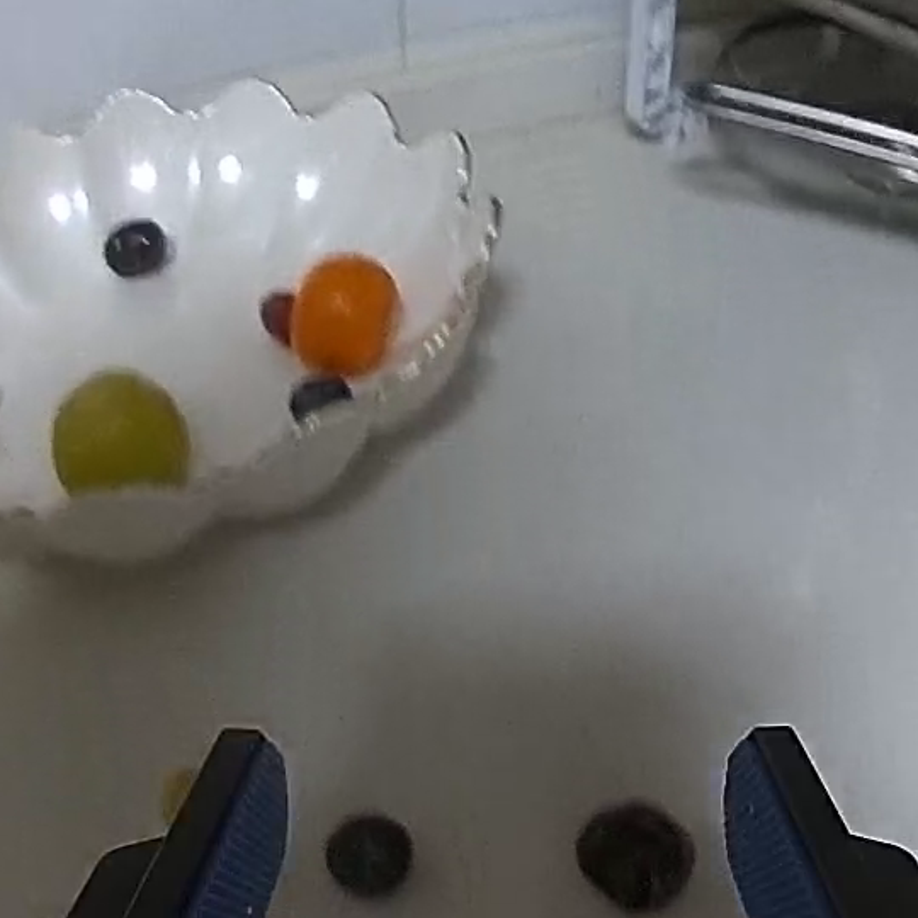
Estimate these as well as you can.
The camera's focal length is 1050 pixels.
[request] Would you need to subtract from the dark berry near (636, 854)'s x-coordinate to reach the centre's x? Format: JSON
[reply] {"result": "yes"}
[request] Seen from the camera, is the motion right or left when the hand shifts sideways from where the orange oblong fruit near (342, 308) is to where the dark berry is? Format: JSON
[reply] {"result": "right"}
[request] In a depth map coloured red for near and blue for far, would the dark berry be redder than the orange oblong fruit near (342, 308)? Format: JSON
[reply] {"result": "yes"}
